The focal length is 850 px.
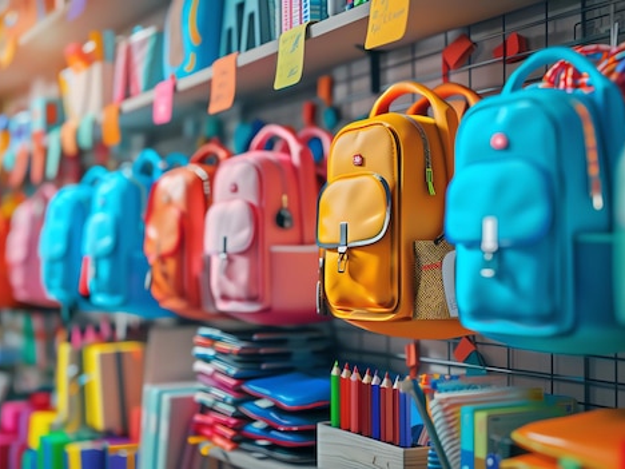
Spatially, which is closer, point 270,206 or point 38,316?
point 270,206

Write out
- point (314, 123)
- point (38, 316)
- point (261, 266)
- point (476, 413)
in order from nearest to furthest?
point (476, 413) → point (261, 266) → point (314, 123) → point (38, 316)

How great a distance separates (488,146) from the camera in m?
1.16

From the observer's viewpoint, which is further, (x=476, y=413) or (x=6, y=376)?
(x=6, y=376)

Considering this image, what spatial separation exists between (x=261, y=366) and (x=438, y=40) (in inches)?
32.3

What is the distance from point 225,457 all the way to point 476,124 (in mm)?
1022

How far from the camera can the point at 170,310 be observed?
90.5 inches

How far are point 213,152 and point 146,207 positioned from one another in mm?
236

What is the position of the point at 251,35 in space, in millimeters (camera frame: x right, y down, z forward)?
(-141, -464, 1996)

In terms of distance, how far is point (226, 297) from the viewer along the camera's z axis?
1.91 metres

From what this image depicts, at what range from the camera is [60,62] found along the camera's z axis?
11.5 feet

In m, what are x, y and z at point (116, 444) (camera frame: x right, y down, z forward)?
(-0.54, 0.58, 2.37)

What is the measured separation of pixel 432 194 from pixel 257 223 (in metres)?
0.52

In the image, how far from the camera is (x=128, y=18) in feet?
9.60

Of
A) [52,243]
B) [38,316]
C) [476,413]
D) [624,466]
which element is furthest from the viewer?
[38,316]

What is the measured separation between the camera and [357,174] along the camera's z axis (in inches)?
58.2

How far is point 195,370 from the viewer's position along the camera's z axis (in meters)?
2.21

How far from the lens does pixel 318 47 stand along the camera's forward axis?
1.84 m

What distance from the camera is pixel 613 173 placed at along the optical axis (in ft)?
3.59

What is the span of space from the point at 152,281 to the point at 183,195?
241 millimetres

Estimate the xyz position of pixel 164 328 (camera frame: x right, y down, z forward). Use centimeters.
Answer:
(-41, 26, 238)

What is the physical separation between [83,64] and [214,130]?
2.24 feet

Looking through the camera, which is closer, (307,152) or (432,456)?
(432,456)
